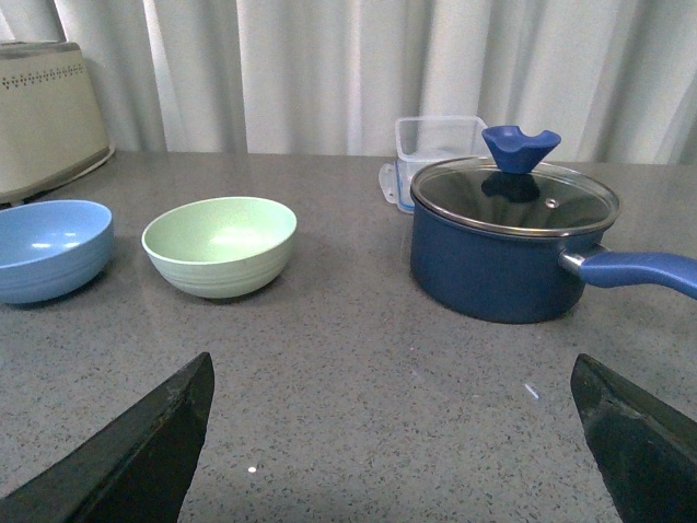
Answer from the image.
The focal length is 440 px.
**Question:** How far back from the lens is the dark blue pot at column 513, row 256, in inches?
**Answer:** 12.6

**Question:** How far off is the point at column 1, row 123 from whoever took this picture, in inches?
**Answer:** 20.9

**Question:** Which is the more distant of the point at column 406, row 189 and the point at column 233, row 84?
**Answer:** point at column 233, row 84

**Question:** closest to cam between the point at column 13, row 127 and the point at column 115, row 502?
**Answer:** point at column 115, row 502

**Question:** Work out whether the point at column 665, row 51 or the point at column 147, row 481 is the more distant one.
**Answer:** point at column 665, row 51

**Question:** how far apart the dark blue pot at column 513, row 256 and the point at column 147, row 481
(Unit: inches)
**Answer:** 11.7

